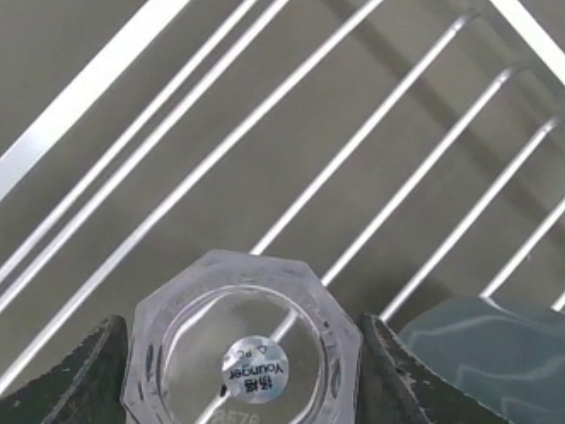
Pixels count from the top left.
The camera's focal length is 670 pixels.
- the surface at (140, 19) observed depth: 15.3cm
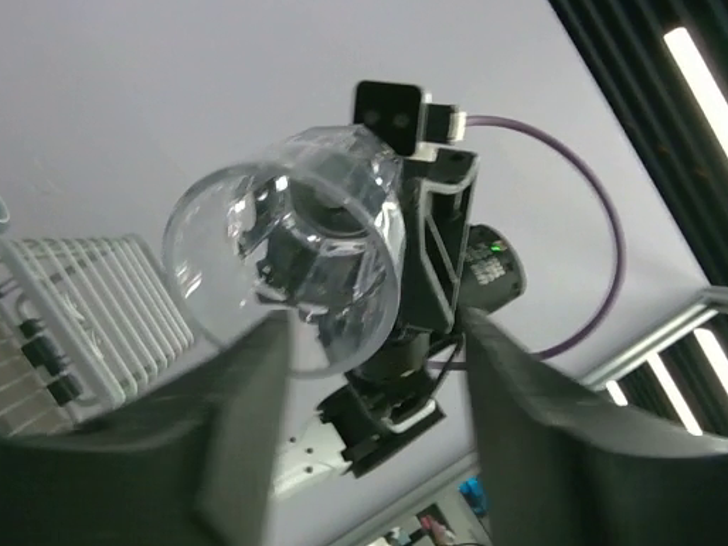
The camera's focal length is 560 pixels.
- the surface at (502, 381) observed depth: 9.4cm
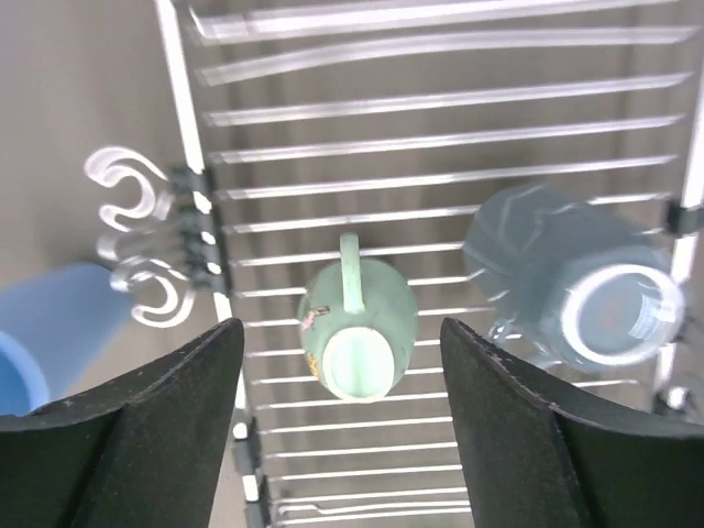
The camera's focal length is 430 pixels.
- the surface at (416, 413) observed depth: 38.5cm
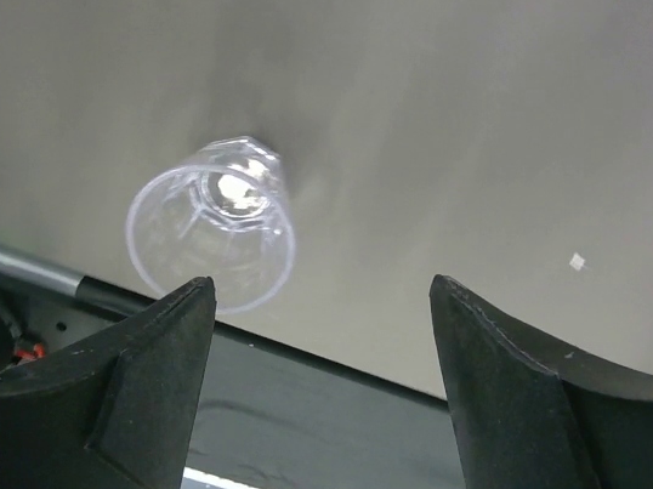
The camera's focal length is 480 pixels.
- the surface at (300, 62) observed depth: 21.5cm
